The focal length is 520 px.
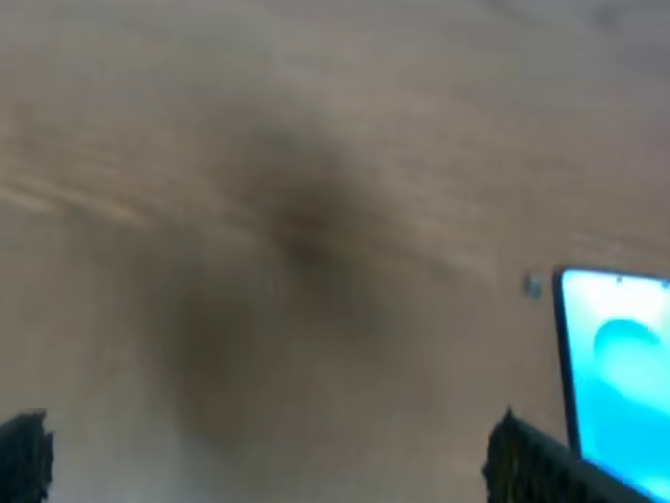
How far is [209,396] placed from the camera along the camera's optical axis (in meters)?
0.26

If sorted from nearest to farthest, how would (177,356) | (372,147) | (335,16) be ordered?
(177,356), (372,147), (335,16)

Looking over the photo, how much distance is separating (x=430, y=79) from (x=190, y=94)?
171mm

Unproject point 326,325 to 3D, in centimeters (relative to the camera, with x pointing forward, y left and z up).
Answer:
(28.9, 0.6, -4.1)

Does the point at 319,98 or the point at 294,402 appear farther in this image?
the point at 319,98

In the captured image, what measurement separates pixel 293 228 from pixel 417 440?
0.14m

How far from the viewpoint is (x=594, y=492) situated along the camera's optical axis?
0.230 ft

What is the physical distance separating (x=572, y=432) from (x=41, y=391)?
280 mm

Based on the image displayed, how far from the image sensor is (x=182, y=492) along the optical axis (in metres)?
0.24

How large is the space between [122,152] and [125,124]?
22 mm

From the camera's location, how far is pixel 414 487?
0.26 metres

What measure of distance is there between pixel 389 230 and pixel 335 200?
0.124 ft

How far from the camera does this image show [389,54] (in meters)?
0.38

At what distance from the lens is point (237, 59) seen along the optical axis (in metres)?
0.36

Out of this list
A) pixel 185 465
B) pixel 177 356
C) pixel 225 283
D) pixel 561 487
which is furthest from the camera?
pixel 225 283

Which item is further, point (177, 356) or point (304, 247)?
point (304, 247)

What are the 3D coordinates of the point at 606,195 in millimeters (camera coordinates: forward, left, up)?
(366, -179, 37)

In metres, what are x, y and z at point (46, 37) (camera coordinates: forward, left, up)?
(0.333, 0.198, 0.148)

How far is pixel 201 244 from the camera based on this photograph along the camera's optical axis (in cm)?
29.4

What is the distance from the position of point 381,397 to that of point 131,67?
0.27 metres

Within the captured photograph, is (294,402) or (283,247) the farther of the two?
(283,247)

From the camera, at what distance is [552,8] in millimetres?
437

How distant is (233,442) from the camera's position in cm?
25.4
